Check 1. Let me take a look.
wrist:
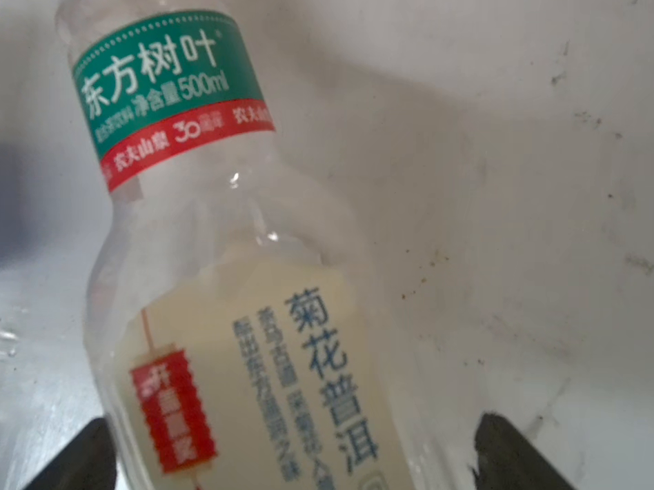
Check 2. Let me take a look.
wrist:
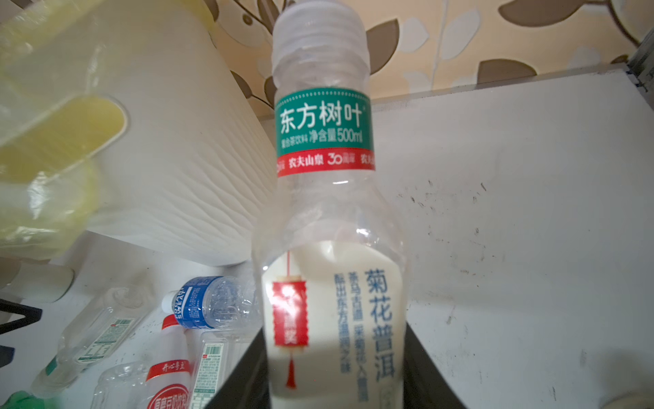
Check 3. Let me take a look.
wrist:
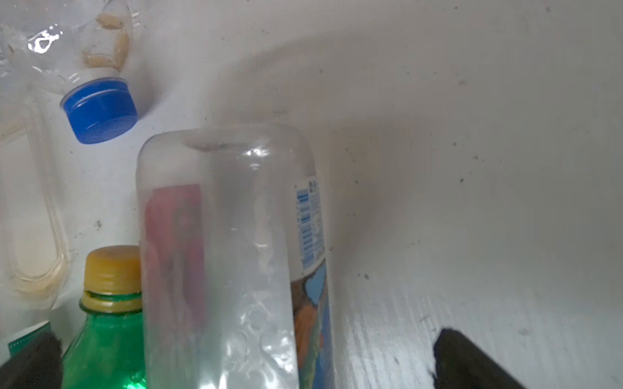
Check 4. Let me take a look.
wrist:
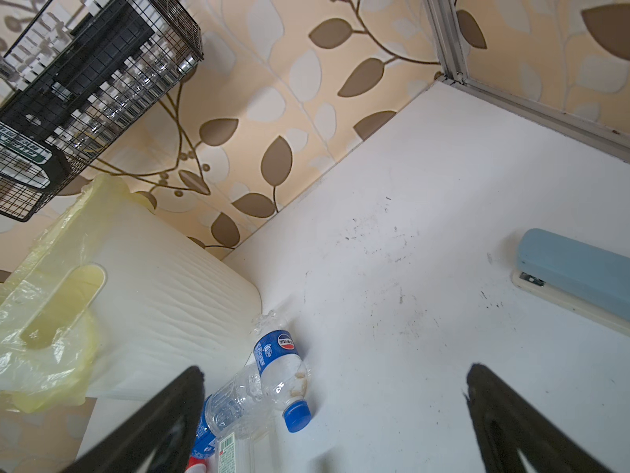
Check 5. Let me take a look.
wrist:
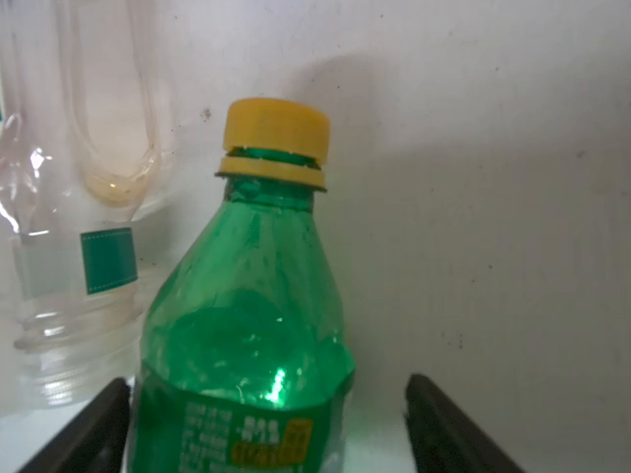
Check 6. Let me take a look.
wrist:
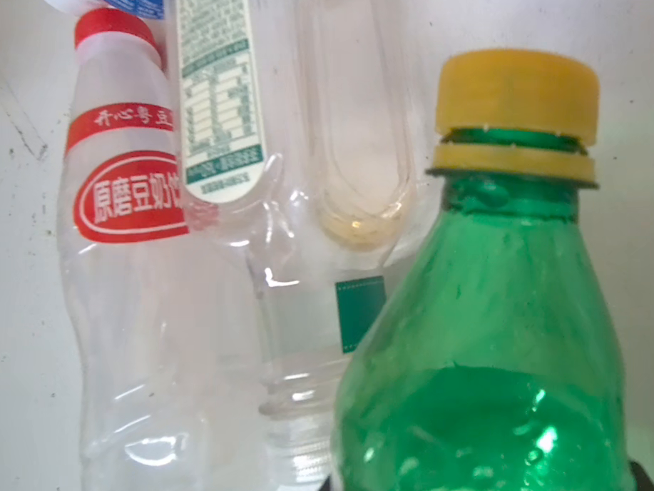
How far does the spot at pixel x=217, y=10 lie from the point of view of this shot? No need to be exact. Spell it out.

One hundred fifty-one millimetres

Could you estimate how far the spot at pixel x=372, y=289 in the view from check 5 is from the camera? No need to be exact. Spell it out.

One hundred twenty-four millimetres

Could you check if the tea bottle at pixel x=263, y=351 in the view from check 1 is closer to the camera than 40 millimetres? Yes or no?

No

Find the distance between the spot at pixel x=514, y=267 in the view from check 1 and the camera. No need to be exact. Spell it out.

One hundred fifty-six millimetres

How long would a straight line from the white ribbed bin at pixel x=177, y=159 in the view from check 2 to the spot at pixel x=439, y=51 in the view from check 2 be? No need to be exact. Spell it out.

Four hundred thirty-one millimetres

